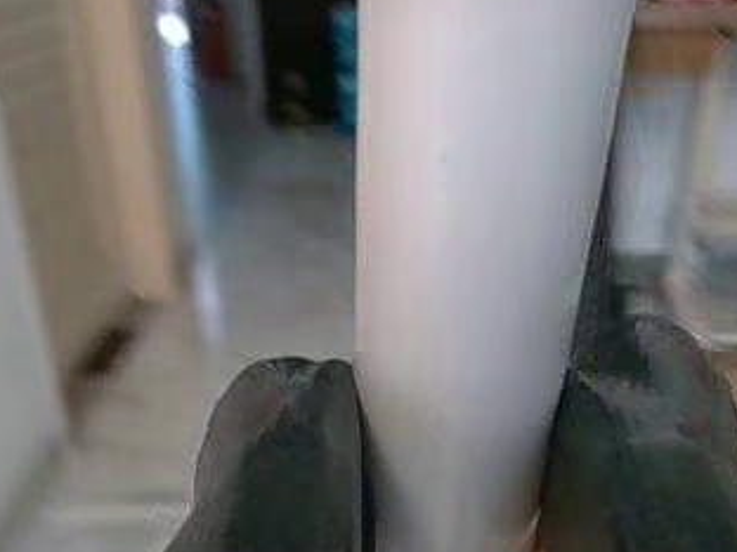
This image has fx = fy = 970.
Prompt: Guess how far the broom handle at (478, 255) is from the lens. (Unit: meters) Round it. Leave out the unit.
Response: 0.08

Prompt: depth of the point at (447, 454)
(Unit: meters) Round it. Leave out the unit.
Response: 0.09

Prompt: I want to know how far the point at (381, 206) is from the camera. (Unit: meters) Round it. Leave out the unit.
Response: 0.08

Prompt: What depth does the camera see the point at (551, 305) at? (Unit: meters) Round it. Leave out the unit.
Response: 0.08

